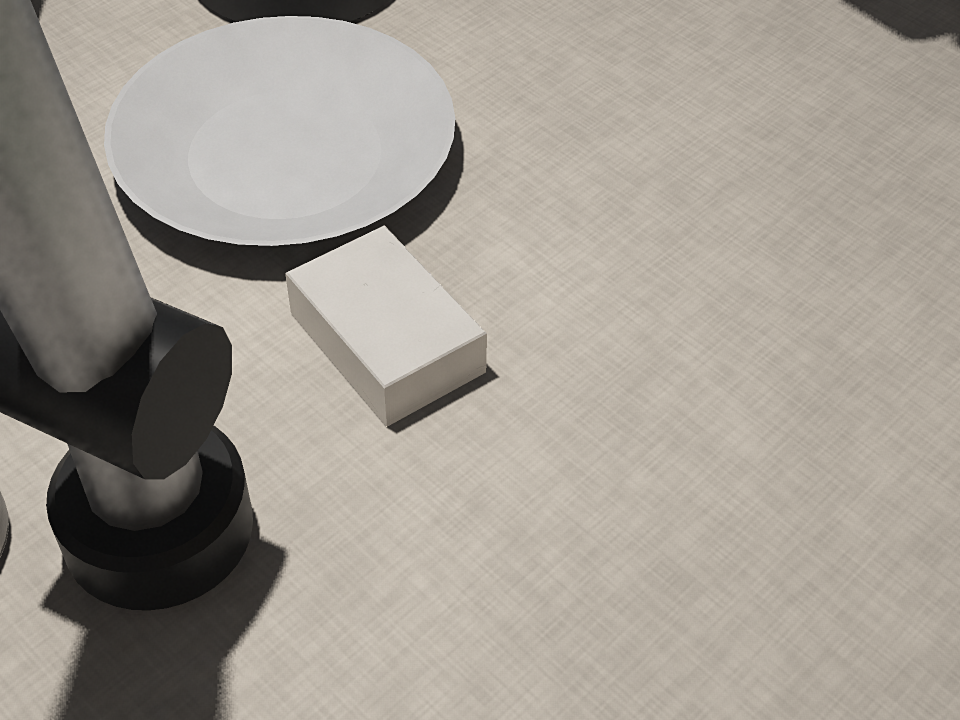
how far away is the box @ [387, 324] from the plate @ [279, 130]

about 16.3 cm

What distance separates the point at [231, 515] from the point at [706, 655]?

about 18.3 cm

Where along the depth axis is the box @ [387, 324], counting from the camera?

about 57.1 cm

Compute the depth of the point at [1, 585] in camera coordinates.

about 52.0 cm

